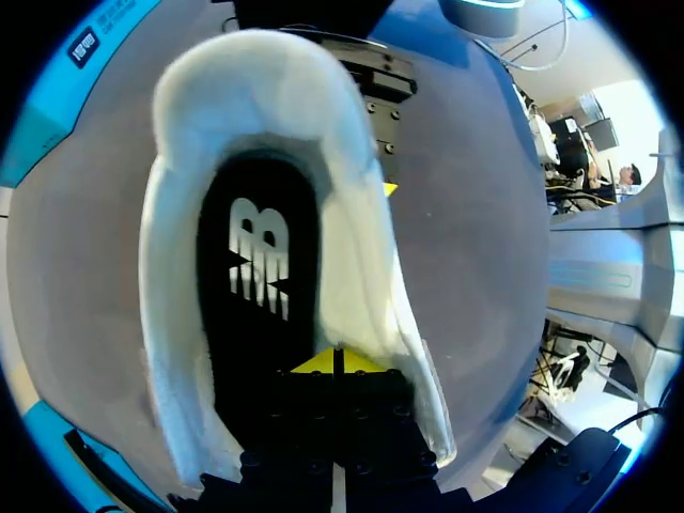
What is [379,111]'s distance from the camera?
9.5 centimetres

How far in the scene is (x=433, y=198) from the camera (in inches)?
6.69

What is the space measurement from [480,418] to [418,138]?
350mm

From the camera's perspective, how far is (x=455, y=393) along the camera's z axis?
0.191 metres

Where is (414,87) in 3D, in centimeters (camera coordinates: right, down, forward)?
(4.0, -9.4, 8.9)

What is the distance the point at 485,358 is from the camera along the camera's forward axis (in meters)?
0.198

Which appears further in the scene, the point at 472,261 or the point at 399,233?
the point at 472,261

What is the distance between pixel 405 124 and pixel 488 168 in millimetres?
107

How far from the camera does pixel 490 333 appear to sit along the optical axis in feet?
0.646

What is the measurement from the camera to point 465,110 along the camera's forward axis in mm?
180

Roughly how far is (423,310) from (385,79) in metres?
0.163

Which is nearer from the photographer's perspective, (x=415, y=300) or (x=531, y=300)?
(x=415, y=300)

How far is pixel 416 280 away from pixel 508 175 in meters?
0.183

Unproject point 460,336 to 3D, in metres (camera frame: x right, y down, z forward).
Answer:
(0.114, 0.070, 0.184)

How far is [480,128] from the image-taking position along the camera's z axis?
0.185 metres

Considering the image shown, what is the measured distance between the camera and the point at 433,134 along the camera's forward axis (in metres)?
0.169

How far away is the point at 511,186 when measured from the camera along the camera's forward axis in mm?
199

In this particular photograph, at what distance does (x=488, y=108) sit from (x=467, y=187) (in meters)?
0.146

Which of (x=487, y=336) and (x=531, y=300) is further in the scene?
(x=531, y=300)

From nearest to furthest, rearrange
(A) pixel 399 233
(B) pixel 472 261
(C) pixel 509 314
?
(A) pixel 399 233 < (B) pixel 472 261 < (C) pixel 509 314

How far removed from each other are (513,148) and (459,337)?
0.817 ft

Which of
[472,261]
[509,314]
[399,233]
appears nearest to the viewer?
[399,233]

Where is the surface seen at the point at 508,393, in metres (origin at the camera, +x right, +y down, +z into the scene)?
(0.252, 0.198, 0.224)
